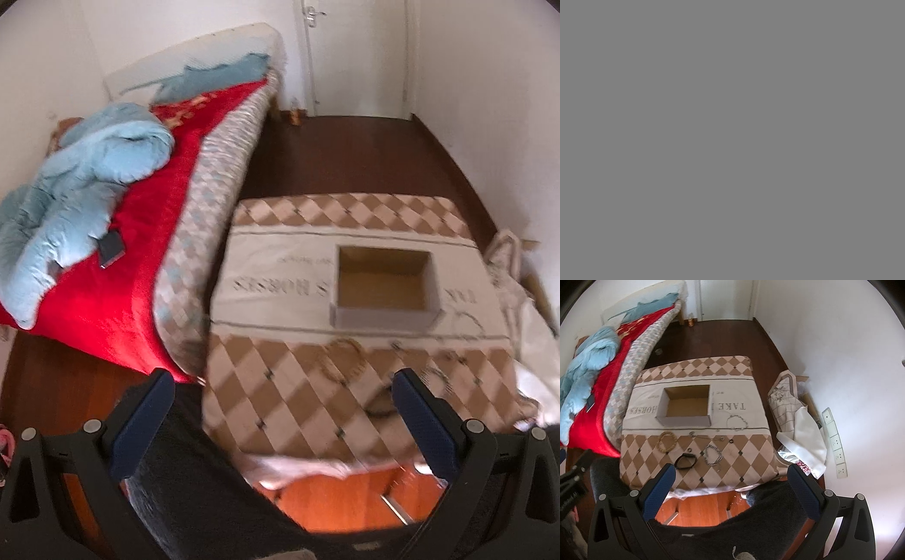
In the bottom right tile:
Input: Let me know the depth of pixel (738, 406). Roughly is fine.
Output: 484 millimeters.
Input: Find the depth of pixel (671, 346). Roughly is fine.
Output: 1364 millimeters.
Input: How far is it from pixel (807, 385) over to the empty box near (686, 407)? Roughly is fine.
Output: 850 millimeters.
